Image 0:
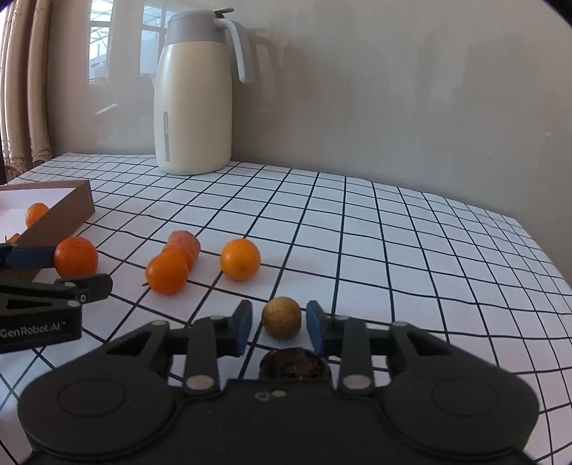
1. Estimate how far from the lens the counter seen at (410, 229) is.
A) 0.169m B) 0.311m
B
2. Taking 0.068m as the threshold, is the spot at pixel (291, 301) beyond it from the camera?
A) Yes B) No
A
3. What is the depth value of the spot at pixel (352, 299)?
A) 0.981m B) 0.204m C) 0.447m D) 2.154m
B
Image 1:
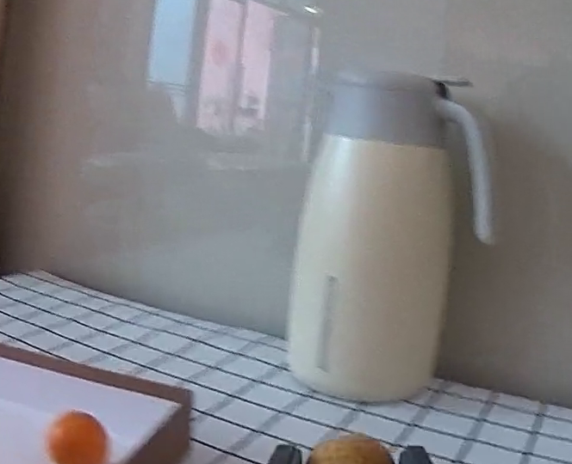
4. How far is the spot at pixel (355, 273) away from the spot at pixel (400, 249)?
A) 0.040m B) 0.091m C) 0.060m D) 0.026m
A
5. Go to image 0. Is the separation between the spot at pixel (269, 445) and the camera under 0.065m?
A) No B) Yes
B
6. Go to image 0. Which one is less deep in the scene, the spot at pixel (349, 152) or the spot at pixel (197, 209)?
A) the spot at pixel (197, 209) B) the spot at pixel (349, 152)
A
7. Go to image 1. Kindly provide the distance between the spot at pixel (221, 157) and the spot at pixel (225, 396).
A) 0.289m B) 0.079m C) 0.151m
A
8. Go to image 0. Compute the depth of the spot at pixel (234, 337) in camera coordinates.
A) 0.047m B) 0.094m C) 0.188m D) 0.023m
B
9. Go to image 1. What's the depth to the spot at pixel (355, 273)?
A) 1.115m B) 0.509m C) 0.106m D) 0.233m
B
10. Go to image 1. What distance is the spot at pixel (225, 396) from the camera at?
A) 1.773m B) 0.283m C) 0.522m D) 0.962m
C
